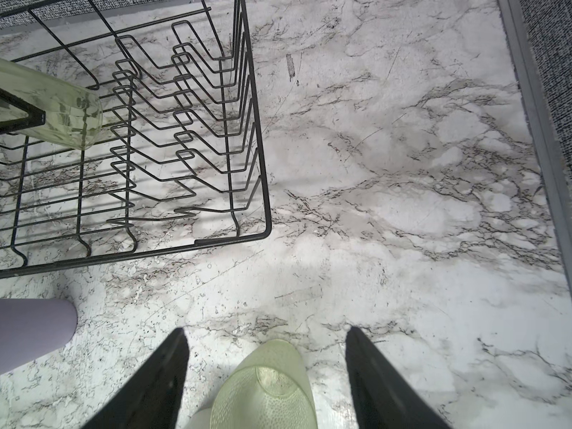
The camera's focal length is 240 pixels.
Prompt: Report the depth value at the point at (x=91, y=310). Give it in millimetres.
Response: About 312 millimetres.

Prompt: If you measured from the camera, would the point at (x=485, y=60) or the frosted yellow-green cup at (x=266, y=386) be closer? (Use 'N/A' if it's out of view.)
Response: The frosted yellow-green cup at (x=266, y=386), it seems.

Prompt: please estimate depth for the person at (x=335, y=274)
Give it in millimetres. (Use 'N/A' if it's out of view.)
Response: N/A

